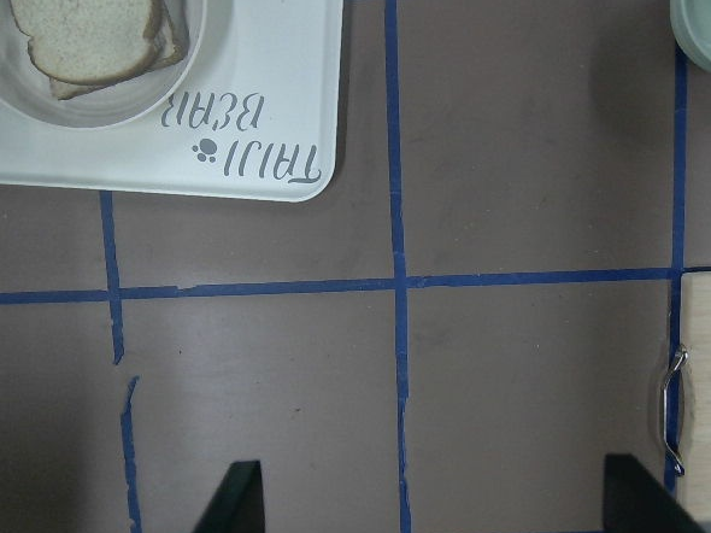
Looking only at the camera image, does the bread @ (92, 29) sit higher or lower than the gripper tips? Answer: higher
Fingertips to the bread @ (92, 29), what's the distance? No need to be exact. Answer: 42 cm
